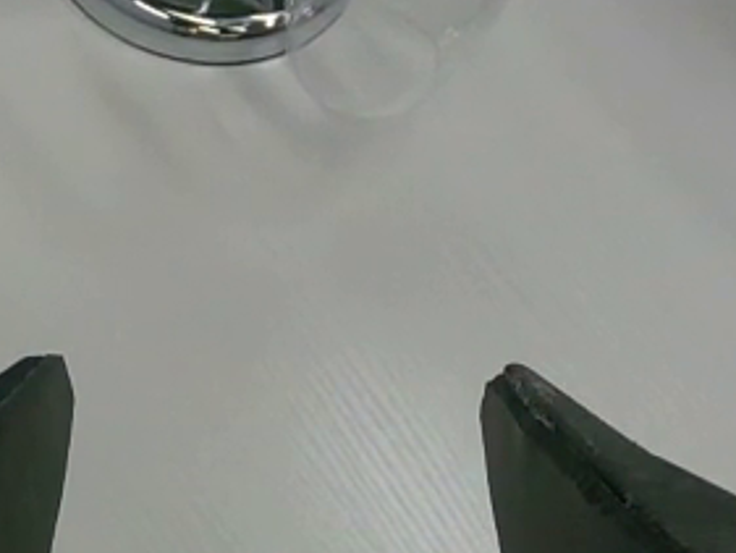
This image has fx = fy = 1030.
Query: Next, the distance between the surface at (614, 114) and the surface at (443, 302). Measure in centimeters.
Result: 13.3
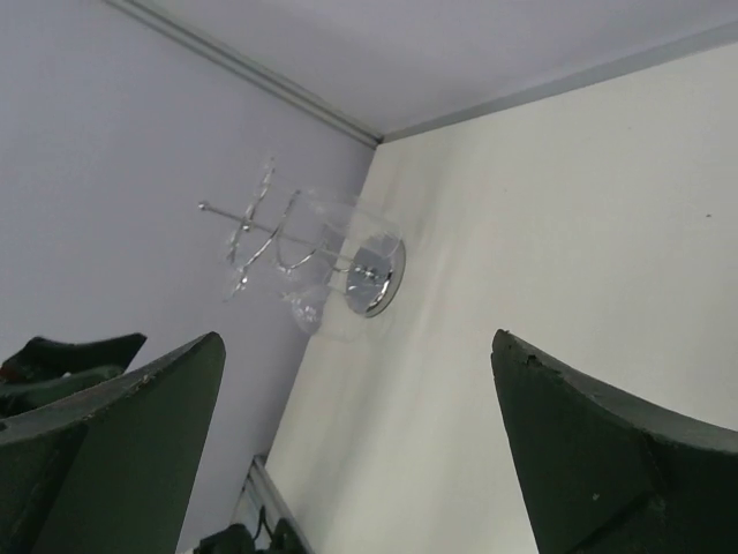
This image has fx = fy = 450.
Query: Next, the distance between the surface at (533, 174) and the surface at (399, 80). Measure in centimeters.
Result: 30.9
